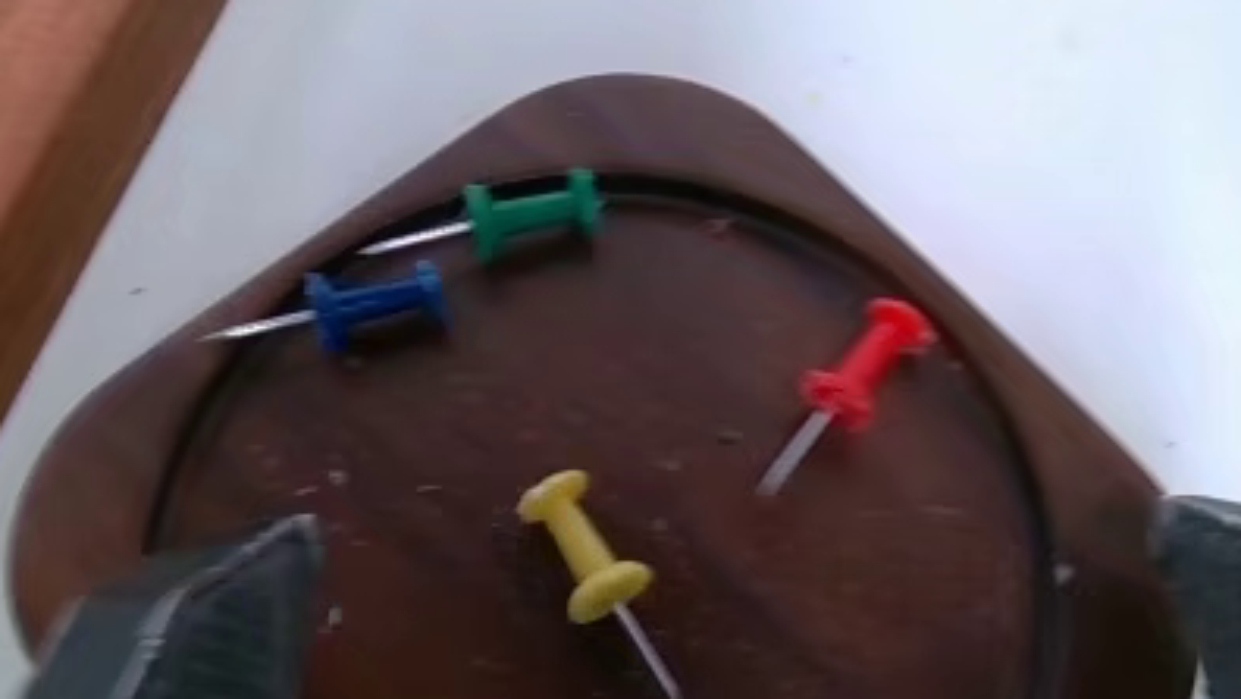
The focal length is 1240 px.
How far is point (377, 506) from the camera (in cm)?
12.0
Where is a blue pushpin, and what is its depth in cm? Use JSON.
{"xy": [336, 308], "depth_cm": 12.1}
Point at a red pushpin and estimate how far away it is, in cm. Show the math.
Location: (838, 393)
Edge pixels: (759, 484), (917, 310)
Apparent span = sqrt((917 - 759)**2 + (484 - 310)**2) = 235 px
Actual span ~ 2.3 cm
Depth = focal length * actual span / apparent span = 1240 * 2.3 / 235 = 12.1 cm
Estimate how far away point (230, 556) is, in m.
0.09
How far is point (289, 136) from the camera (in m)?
0.14
